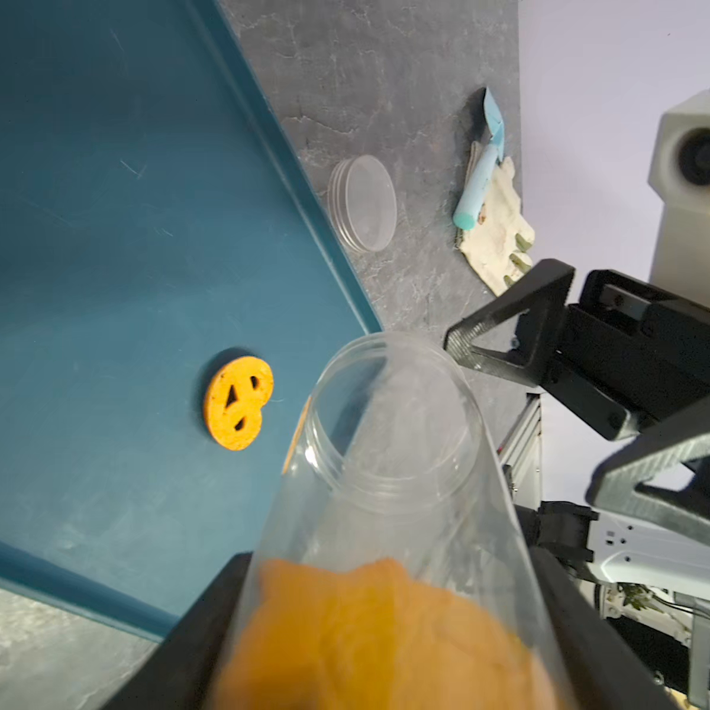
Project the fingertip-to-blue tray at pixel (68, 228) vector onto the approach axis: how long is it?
Looks like 9.4cm.

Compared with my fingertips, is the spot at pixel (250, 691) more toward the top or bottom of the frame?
The spot at pixel (250, 691) is nearer the bottom of the frame than the fingertips.

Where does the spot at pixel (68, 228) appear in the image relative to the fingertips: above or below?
In the image, the spot at pixel (68, 228) is above the fingertips.

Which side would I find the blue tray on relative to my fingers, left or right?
The blue tray? left.

